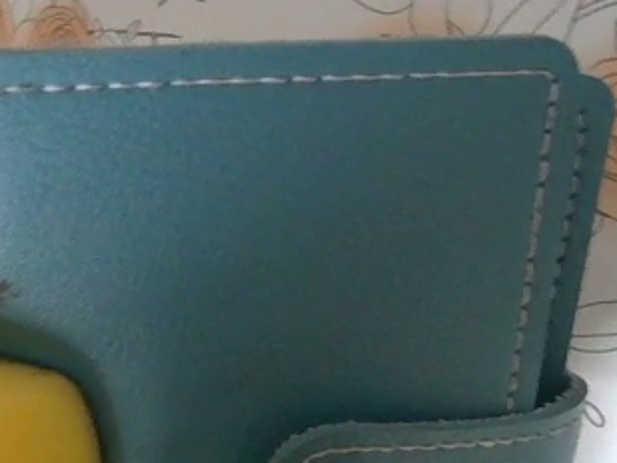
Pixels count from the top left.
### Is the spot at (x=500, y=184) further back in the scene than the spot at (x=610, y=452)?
No

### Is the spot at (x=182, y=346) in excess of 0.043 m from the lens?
Yes

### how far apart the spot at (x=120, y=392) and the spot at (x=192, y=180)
A straight line from the spot at (x=120, y=392) to the spot at (x=192, y=180) would be 0.025 m long.

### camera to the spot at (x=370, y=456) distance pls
The distance between the camera and the spot at (x=370, y=456) comes out to 0.087 m.

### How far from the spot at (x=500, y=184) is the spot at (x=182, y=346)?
Straight-line distance, the spot at (x=182, y=346) to the spot at (x=500, y=184): 0.037 m.

